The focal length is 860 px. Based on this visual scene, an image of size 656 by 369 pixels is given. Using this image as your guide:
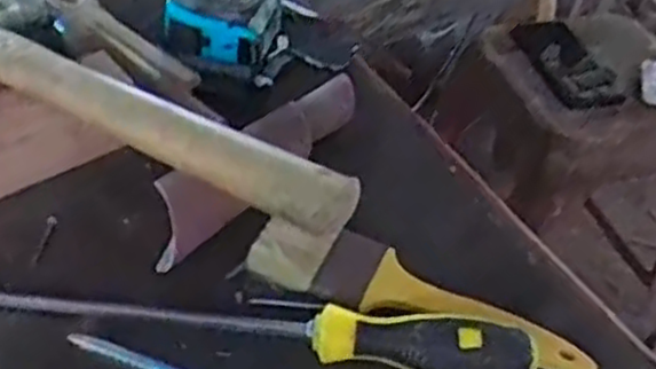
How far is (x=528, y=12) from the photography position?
1166 millimetres

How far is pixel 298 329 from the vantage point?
1.348 ft

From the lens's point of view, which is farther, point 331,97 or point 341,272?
point 331,97

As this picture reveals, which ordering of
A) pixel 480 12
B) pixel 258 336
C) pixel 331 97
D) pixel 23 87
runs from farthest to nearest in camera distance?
1. pixel 480 12
2. pixel 331 97
3. pixel 23 87
4. pixel 258 336

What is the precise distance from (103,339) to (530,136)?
68.4 cm

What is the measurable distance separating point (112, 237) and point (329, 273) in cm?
11.8

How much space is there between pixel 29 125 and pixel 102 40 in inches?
3.86

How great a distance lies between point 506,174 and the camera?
109.8 cm

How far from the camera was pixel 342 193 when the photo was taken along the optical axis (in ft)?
1.257

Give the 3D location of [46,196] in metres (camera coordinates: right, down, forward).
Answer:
(-0.155, 0.007, 0.468)

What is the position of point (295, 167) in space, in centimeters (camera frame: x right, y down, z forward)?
(-1.5, -0.8, 39.4)

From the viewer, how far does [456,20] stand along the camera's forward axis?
1.277m

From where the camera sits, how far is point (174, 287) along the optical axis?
17.19 inches

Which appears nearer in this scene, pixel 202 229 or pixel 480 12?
pixel 202 229

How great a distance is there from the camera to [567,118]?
93.7 centimetres

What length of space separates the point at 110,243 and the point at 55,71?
97 mm

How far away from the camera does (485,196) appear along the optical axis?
1.684 feet

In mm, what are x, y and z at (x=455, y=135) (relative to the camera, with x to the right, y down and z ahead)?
(172, -66, 1173)

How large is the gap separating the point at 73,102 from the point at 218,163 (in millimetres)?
94

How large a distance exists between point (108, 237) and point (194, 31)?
0.153 meters

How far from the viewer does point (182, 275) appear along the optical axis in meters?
0.439

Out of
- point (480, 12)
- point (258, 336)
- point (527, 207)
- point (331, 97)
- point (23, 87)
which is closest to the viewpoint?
point (258, 336)

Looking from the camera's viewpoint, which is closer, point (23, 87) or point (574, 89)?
point (23, 87)
